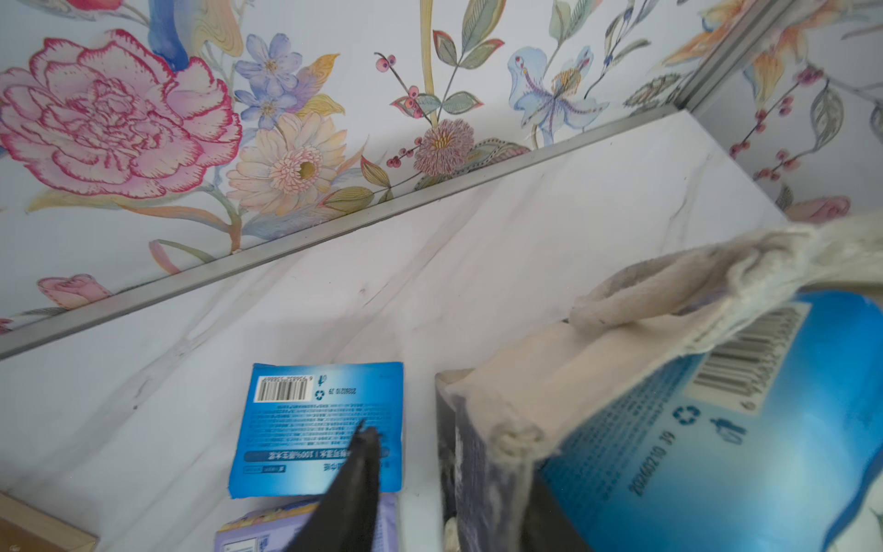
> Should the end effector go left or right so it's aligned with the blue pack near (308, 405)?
Left
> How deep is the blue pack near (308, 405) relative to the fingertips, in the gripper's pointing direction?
~11.8 cm
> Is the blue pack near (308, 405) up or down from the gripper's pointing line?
Down
